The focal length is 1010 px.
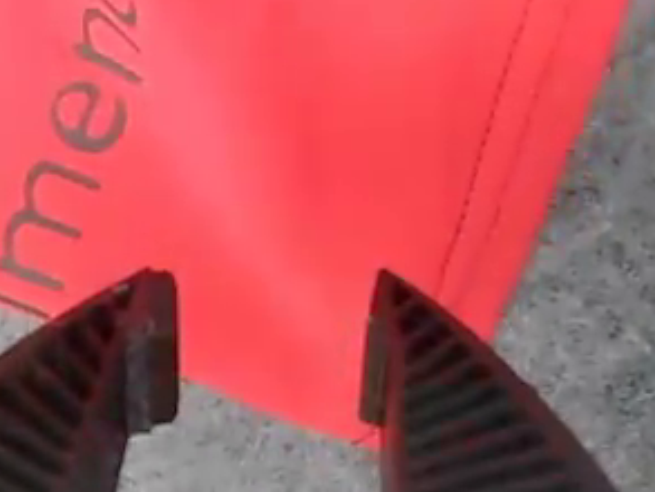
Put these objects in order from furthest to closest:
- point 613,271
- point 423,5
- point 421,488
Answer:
point 613,271 → point 423,5 → point 421,488

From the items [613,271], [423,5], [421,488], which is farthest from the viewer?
[613,271]

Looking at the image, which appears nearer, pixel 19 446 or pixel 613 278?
pixel 19 446

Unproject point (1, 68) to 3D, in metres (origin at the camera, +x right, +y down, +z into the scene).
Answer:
(-0.051, -0.028, 0.154)

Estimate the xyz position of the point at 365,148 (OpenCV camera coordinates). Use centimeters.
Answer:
(0.6, -1.6, 16.8)

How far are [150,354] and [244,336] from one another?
2.37 inches

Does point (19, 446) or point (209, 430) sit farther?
point (209, 430)

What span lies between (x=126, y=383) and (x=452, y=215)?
0.248 ft

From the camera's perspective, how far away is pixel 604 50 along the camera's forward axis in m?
0.18

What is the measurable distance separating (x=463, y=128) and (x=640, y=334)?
0.06 meters

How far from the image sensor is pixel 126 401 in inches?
4.69

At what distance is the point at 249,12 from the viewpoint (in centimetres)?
15.7

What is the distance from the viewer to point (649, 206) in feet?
0.64

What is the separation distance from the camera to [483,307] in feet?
0.63

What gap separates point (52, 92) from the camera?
6.20 inches

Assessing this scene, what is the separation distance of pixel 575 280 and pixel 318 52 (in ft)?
0.23

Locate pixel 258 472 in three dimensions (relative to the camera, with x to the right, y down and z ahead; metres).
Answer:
(-0.014, 0.043, 0.203)

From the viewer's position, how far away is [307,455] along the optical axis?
204mm

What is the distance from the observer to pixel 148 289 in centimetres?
12.4

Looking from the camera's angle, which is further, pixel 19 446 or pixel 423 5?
pixel 423 5

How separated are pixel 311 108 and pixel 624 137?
0.06 metres

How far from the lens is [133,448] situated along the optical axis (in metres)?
0.20
